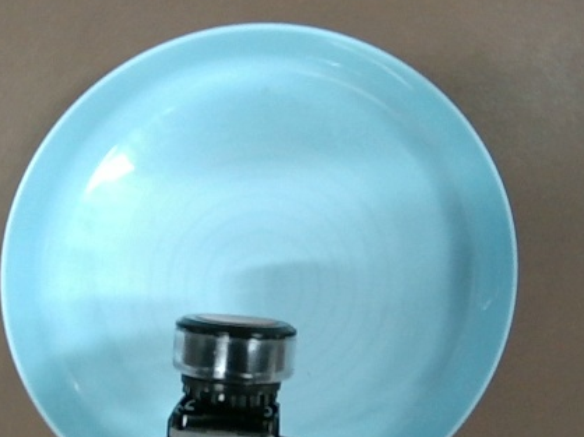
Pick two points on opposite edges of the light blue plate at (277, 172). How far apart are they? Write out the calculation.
Actual span ≈ 18.4 cm
Edge pixels: (4, 243), (516, 273)
Span in the image = √((516 − 4)² + (273 − 243)²) = 513 px
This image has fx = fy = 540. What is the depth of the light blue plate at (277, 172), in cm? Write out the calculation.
Distance from the camera = focal length × actual span / span in the image = 540 × 18.4 / 513 = 19.4 cm
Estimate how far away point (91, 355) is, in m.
0.208
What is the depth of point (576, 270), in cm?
22.1
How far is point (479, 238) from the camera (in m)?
0.201
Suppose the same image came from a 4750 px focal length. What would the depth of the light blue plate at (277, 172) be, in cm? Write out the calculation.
Distance from the camera = focal length × actual span / span in the image = 4750 × 18.4 / 513 = 170.4 cm
